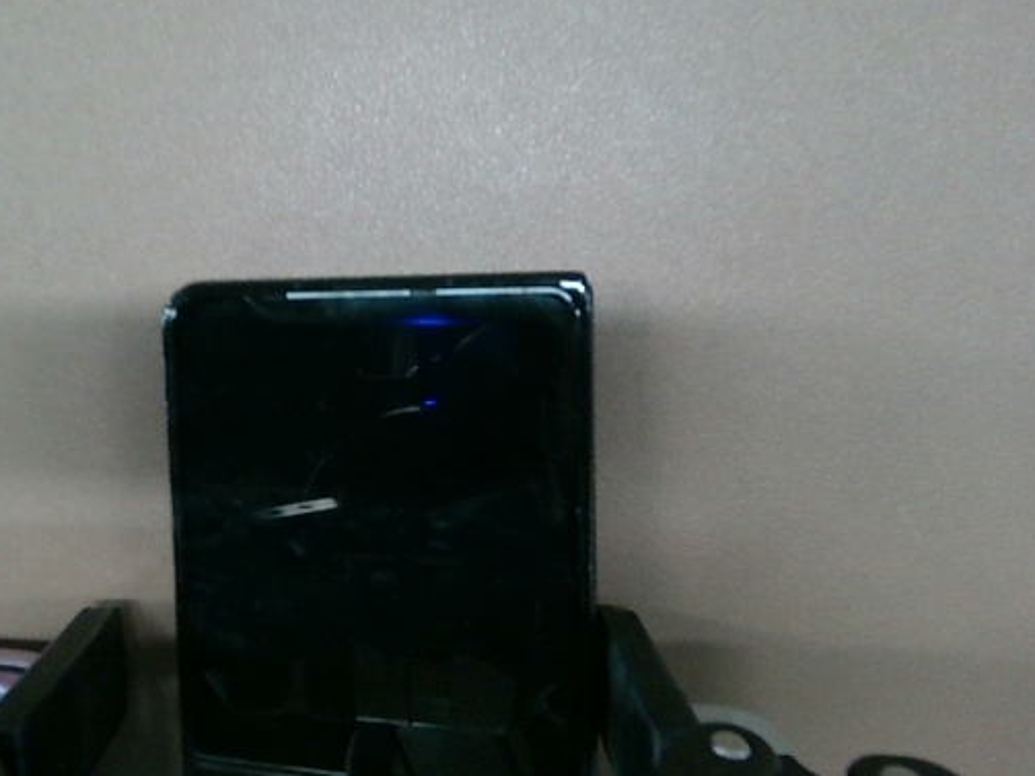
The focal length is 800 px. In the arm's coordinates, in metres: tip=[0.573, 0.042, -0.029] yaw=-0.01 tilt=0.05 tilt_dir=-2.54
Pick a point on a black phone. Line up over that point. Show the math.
Black phone: at (383, 433)
Spot straight below the gripper: (359, 629)
Error right in the image ≈ 0.009 m
Error up in the image ≈ 0.051 m
Image right, in the arm's axes = (cos(yaw), sin(yaw)) = (cos(-0.01), sin(-0.01)) = (1.000, -0.010)
Image up, in the arm's axes = (-sin(yaw), cos(yaw)) = (0.010, 1.000)
Move = error right * image right + error up * image up = 0.009 * (1.000, -0.010) + 0.051 * (0.010, 1.000) = (0.010, 0.051) m
New position = tip + move = (0.573, 0.042) + (0.010, 0.051) = (0.583, 0.093) m
Distance to move = sqrt(0.010^2 + 0.051^2) = 0.052 m
Lined up before the move (within 0.02 m)? 0.052 >= 0.02, so no
